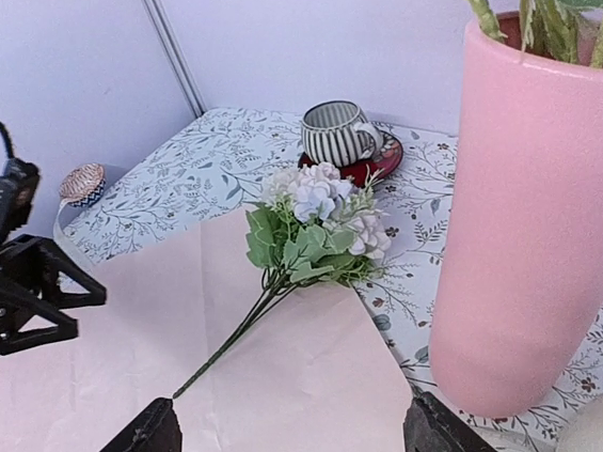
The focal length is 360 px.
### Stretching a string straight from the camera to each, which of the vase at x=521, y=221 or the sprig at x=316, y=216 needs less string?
the vase

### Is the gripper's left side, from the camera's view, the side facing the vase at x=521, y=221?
no

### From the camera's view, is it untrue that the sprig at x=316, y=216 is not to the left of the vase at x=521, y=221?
yes

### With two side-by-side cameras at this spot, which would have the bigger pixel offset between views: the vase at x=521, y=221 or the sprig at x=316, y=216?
the vase

